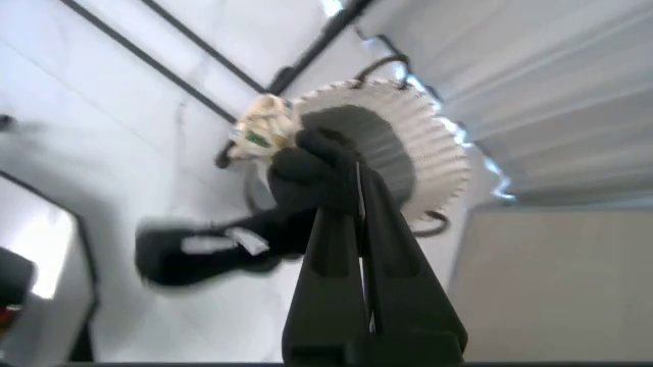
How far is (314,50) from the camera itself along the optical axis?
2.227 ft

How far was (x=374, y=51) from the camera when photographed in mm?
1344

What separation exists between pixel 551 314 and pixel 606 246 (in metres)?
0.278

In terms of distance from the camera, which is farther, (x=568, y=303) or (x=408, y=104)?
(x=568, y=303)

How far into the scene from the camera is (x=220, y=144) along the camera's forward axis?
962 mm

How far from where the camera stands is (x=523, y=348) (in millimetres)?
1036

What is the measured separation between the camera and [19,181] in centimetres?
53.4

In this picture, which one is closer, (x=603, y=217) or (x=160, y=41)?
(x=160, y=41)

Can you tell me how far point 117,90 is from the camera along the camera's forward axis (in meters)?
0.843

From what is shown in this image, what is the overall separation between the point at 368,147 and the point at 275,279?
48.2 centimetres

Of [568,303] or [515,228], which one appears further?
[515,228]

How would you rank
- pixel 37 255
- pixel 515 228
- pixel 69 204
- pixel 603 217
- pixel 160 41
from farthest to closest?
pixel 515 228 → pixel 603 217 → pixel 160 41 → pixel 69 204 → pixel 37 255

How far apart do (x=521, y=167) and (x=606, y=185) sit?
1.046 feet

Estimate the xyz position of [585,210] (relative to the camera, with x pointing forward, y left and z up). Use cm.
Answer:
(114.4, -90.7, -8.9)

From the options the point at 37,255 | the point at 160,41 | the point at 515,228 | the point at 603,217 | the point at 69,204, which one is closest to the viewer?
the point at 37,255

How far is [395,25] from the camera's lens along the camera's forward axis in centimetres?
124.2

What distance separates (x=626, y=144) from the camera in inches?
47.25

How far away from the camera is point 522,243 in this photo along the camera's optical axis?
123.0 cm

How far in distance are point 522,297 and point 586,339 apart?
0.206 m

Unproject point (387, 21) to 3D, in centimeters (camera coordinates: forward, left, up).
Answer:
(120.3, -22.7, 59.5)

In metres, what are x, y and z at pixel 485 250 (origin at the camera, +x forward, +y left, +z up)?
(1.322, -0.641, -0.262)

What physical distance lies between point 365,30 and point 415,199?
75.4 centimetres

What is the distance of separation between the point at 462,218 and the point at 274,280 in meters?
0.909
